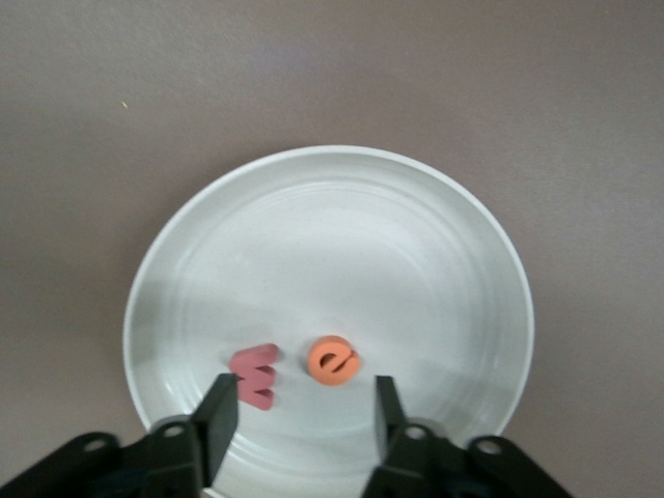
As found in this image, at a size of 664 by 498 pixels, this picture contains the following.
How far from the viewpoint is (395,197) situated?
19.2 centimetres

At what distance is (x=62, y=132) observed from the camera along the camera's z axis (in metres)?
0.188

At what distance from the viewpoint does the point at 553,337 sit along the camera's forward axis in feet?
0.751

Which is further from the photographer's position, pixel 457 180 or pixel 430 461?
pixel 457 180

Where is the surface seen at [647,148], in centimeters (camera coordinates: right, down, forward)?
(16.6, -5.4, 21.0)

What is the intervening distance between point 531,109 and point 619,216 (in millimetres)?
78

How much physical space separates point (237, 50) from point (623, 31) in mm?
189

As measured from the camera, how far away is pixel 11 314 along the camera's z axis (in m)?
0.204

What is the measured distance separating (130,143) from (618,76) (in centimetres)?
24.5

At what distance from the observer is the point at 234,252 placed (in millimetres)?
198

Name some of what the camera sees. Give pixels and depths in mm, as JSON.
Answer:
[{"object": "round cream-beige shallow plate", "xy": [415, 208], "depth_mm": 194}]

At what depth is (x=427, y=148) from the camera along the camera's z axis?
20.2 centimetres

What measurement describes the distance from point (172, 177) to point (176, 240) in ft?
0.117

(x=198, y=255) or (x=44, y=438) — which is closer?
(x=198, y=255)

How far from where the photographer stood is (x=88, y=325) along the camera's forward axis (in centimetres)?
20.8

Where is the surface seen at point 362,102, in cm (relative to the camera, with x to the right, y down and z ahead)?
(1.4, -7.2, 19.5)

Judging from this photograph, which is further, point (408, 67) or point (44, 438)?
point (44, 438)

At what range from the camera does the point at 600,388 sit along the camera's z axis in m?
0.238
